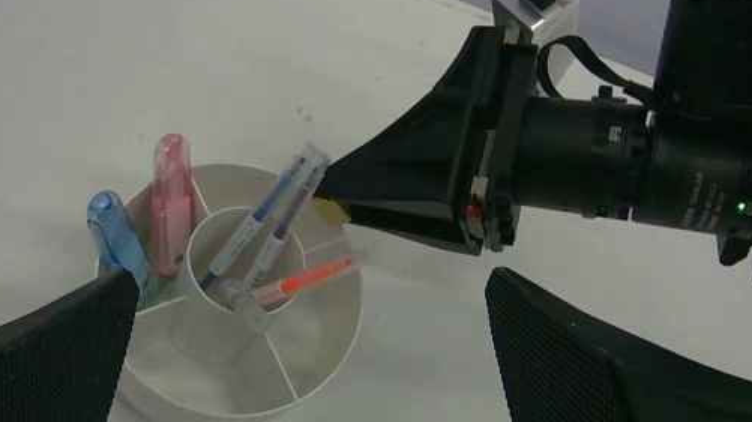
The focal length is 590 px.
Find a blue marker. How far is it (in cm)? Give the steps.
Position in the image: (113, 233)
Endpoints: (97, 256), (139, 239)
Span in pixels = sqrt((139 - 97)^2 + (256 - 239)^2) = 45 px
Physical span ≈ 2.3 cm
Depth = focal length * physical span / span in pixels = 590 * 2.3 / 45 = 30.2 cm
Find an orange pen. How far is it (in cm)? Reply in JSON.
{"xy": [305, 283], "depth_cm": 29.4}
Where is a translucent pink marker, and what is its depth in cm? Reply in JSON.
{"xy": [168, 206], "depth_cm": 32.8}
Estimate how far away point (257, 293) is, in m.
0.31
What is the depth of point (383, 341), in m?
0.44
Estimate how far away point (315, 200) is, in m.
0.33
